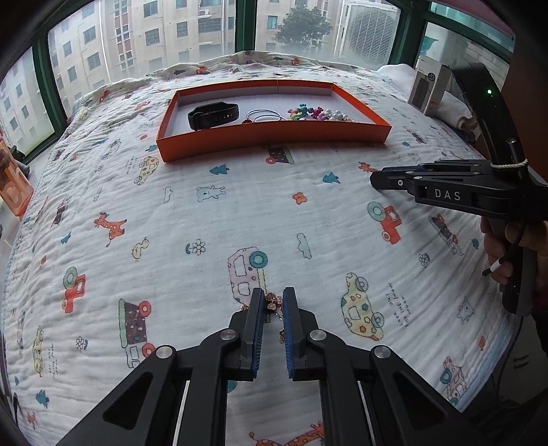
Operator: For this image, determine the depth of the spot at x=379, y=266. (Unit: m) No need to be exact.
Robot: 0.15
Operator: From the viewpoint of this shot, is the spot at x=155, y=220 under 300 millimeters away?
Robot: Yes.
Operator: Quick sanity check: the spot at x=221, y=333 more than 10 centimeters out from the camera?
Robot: No.
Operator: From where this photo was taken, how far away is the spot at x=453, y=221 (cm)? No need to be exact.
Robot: 18
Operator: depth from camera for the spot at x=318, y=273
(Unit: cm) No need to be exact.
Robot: 14
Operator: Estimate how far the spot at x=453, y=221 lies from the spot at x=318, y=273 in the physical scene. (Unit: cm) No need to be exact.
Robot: 19
